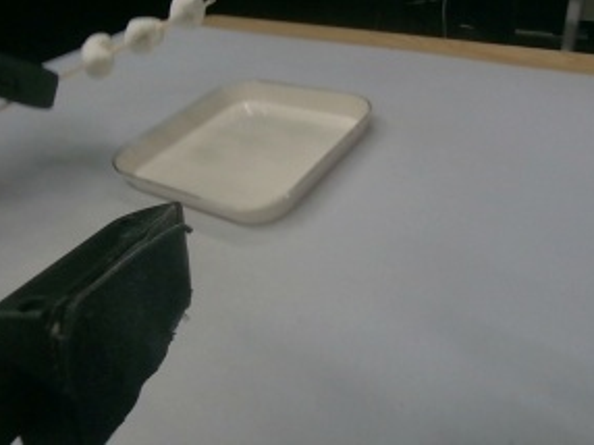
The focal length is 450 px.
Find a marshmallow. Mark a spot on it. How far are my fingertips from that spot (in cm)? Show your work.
Where the fingertips would meet: at (396, 221), depth ≈ 11.2 cm
Marshmallow: at (146, 28), depth ≈ 28.8 cm
Forward = object depth − fingertip depth = 28.8 − 11.2 = 17.6 cm
Right of the fingertips ≈ -14.6 cm
Down from the fingertips ≈ -11.4 cm
Straight-line distance = √(forward² + right² + down²) = √(17.6² + (-14.6)² + (-11.4)²) = 25.6 cm
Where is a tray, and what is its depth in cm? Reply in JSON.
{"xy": [233, 159], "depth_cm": 33.0}
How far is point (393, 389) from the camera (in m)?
0.18
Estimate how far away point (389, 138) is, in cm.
33.4
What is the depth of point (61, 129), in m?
0.40
